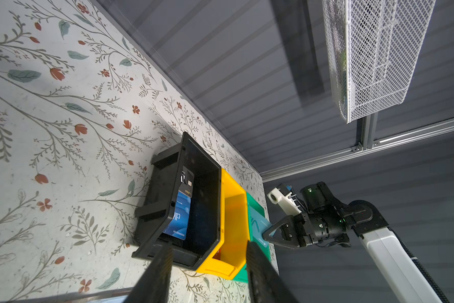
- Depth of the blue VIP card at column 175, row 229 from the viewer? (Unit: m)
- The camera is 0.289m from the blue VIP card at column 175, row 229.
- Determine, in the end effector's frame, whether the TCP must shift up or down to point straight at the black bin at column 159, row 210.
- For pointing at the black bin at column 159, row 210, the required vertical shift in gripper coordinates is down.
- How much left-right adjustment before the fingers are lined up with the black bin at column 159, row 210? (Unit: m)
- 0.063m left to line up with the black bin.
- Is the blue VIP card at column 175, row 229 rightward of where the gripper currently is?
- No.
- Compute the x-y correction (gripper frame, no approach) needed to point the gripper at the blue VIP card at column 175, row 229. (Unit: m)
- In the gripper's frame, pointing the fingers straight at the blue VIP card at column 175, row 229 calls for a shift of 0.055m left and 0.149m down.
